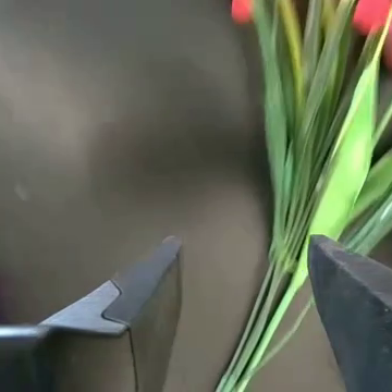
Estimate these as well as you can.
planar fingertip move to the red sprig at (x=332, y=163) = 4.2 centimetres right, 1.1 centimetres up
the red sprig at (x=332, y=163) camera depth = 16.5 centimetres
